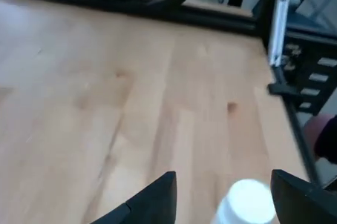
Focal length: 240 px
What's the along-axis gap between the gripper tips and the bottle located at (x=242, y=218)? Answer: 1.4 in
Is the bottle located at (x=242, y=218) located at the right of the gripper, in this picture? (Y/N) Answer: Y
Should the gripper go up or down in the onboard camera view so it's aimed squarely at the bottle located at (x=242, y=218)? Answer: down
